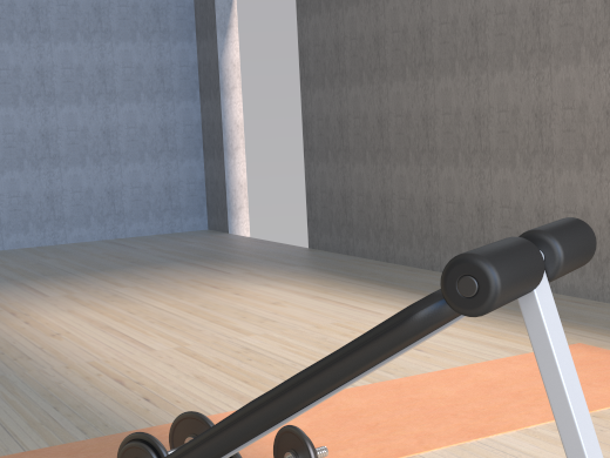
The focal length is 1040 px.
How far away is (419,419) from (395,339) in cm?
180

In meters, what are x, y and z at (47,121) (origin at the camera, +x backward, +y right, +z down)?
(-8.44, -2.06, -0.86)

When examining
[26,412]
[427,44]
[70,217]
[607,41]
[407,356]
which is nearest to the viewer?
[26,412]

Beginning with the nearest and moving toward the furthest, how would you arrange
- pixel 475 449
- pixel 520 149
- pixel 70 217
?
pixel 475 449, pixel 520 149, pixel 70 217

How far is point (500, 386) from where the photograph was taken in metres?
3.46

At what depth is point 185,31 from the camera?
351 inches

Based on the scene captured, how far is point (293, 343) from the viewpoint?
4.33 metres

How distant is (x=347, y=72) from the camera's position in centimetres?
675

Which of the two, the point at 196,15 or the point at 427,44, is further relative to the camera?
the point at 196,15

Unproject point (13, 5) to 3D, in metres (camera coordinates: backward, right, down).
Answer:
(-8.27, -2.28, -1.75)

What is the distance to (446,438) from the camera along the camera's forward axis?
2.94 metres

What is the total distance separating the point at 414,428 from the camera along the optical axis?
120 inches

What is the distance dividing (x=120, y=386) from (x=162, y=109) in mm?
5386

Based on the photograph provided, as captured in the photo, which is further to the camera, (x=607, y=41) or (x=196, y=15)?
(x=196, y=15)

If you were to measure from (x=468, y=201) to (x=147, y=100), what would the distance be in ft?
12.9

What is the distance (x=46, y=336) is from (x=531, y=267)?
3.72m

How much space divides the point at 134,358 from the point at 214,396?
0.75 metres

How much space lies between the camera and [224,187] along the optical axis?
8.73 m

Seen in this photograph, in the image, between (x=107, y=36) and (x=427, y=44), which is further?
(x=107, y=36)

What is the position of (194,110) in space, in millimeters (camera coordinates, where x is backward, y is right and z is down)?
(-9018, -951, -1015)

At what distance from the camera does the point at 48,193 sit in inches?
334

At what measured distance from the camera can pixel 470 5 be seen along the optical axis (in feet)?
18.2

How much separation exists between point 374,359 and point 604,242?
142 inches
